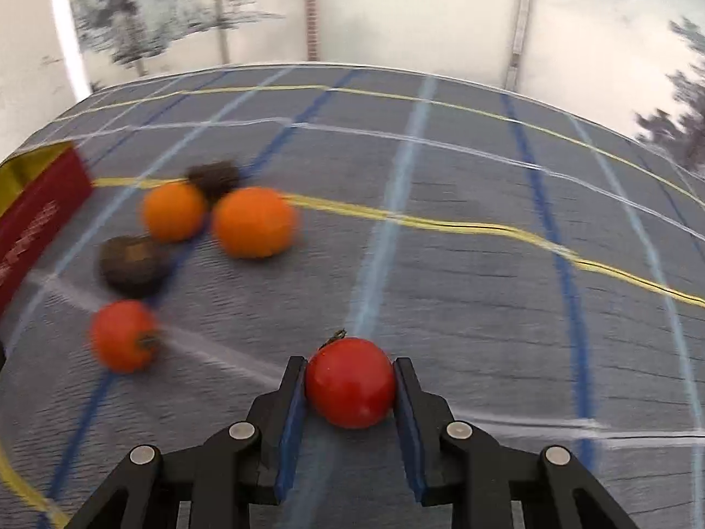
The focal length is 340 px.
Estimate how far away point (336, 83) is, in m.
0.361
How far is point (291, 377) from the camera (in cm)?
10.0
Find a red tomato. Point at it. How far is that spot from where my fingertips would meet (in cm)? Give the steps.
Where the fingertips would meet: pixel (351, 374), depth ≈ 12.9 cm
Red tomato: pixel (350, 383), depth ≈ 9.7 cm
Ahead = object depth - fingertip depth = 9.7 - 12.9 = -3.2 cm
Right of the fingertips ≈ 0.0 cm
Down from the fingertips ≈ -0.6 cm
Distance = sqrt(ahead^2 + right^2 + down^2) = sqrt((-3.2)^2 + 0.0^2 + (-0.6)^2) = 3.3 cm
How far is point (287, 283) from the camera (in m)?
0.160
